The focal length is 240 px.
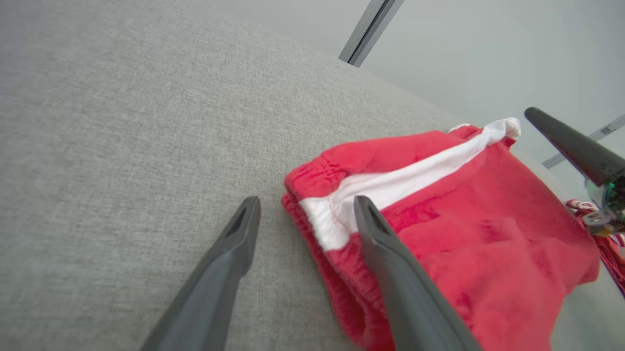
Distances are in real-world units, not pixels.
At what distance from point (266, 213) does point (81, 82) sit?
0.388ft

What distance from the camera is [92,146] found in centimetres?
10.2

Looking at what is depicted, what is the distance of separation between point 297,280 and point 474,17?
0.757 metres

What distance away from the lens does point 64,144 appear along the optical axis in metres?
0.097

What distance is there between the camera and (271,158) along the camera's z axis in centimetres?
14.3

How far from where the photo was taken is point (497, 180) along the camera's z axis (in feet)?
0.734

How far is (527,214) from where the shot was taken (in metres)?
0.208

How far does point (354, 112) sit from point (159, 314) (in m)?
0.202

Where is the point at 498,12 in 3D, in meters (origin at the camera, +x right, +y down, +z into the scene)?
(0.446, -0.422, 0.555)

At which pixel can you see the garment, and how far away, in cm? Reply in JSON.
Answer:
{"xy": [439, 209], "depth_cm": 16.0}

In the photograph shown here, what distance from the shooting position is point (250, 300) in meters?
0.098

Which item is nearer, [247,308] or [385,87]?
[247,308]

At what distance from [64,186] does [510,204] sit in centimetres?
30.4

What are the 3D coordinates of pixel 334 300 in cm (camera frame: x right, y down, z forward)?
(0.9, 5.1, 10.5)

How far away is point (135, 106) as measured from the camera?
123mm

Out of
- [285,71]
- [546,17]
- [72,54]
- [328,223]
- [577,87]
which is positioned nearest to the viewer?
[328,223]

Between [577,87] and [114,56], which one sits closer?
[114,56]

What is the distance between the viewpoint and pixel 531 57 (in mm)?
649
